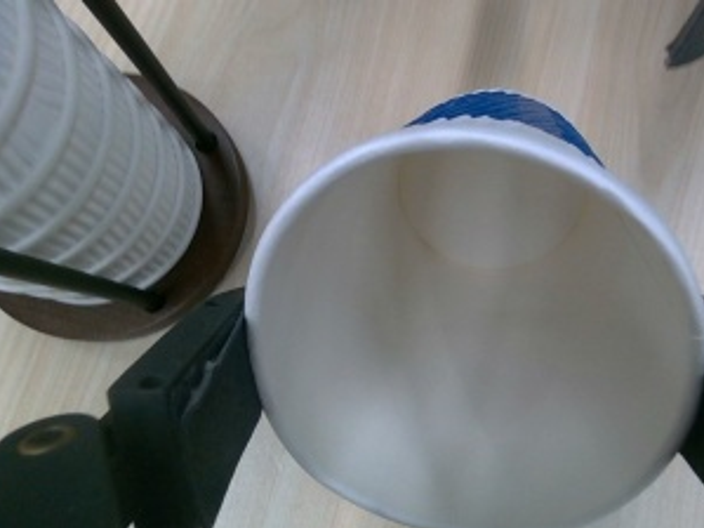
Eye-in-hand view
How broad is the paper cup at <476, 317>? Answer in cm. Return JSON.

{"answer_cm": 6.9}

